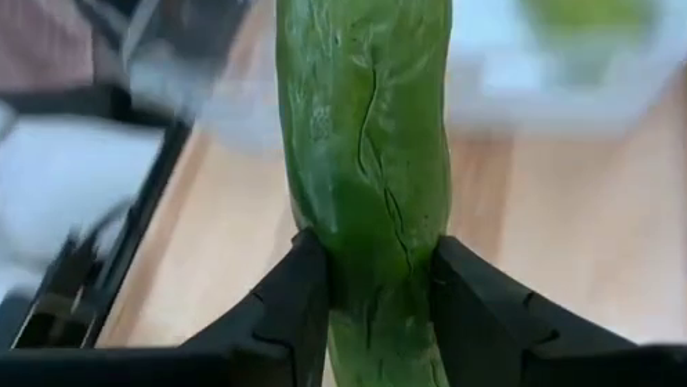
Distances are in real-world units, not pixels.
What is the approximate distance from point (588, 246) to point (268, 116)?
186 millimetres

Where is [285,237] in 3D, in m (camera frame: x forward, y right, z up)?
(0.282, -0.037, -0.027)

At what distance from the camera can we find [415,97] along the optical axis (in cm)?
8.6

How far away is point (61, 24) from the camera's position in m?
1.206

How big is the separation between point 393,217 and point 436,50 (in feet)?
0.112

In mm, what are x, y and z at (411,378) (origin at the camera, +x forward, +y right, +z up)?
(104, 16, -42)

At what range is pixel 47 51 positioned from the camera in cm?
119.1

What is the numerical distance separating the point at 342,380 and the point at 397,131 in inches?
2.44

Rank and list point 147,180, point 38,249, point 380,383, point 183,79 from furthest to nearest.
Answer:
point 38,249, point 147,180, point 183,79, point 380,383

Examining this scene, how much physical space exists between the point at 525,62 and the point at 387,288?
16.1cm

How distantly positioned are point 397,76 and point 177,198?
26.9cm

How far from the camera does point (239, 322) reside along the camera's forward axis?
0.208 ft

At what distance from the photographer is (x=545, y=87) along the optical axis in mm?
226

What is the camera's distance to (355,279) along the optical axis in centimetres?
9.7

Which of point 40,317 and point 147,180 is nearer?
point 40,317

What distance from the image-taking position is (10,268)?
0.543 m

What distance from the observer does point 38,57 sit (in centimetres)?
116.8

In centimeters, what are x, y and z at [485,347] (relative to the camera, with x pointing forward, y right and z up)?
(7.0, 2.2, -2.4)

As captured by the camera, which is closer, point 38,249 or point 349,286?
point 349,286

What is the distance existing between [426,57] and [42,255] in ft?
2.126

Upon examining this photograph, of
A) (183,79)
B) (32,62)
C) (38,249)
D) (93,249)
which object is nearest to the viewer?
(183,79)

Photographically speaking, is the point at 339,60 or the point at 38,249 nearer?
the point at 339,60

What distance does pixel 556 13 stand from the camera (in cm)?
26.6
